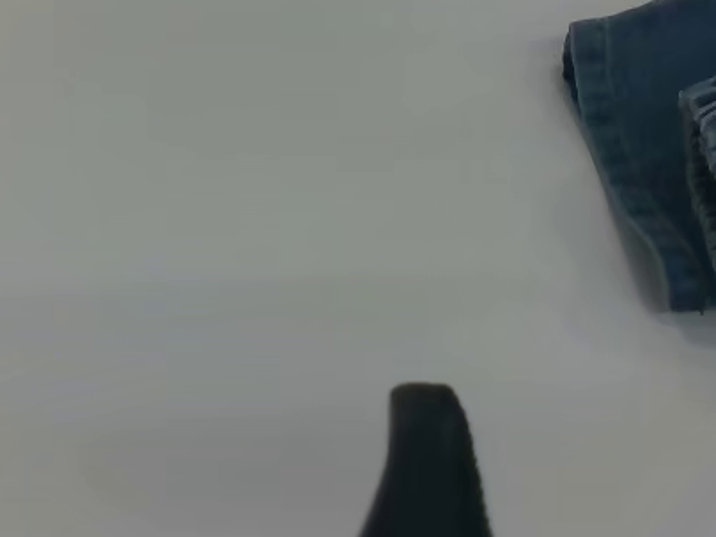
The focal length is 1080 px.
Query: How much distance separates the camera from the point at column 339, row 472?
A. 30.9 cm
B. 46.0 cm
C. 13.9 cm
D. 20.7 cm
Result: B. 46.0 cm
Query: How much distance separates the camera from the point at column 364, row 123?
A. 118.3 cm
B. 56.5 cm
C. 247.8 cm
D. 27.0 cm
Result: B. 56.5 cm
Query: How much distance separates the camera from the point at column 94, row 516?
A. 63.3 cm
B. 44.3 cm
Result: B. 44.3 cm
Query: How much distance separates the camera from the point at column 7, row 50?
A. 15.4 cm
B. 29.9 cm
C. 57.9 cm
D. 8.0 cm
Result: C. 57.9 cm
Query: How much distance separates the camera from the point at column 286, row 342?
A. 49.2 cm
B. 25.2 cm
C. 12.9 cm
Result: A. 49.2 cm
